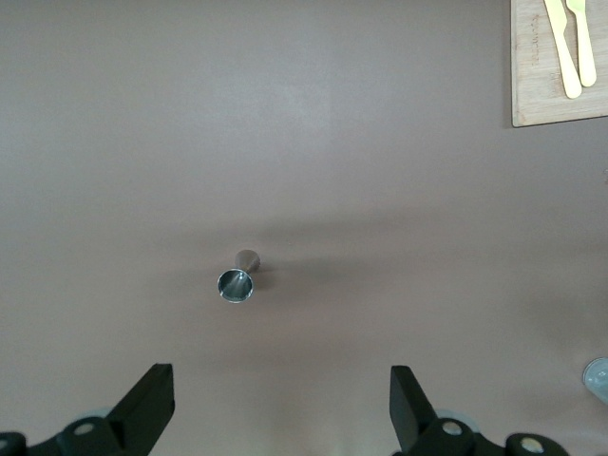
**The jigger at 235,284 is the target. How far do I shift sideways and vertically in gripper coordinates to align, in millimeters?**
left by 96mm and down by 48mm

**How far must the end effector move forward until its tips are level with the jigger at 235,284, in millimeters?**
373mm

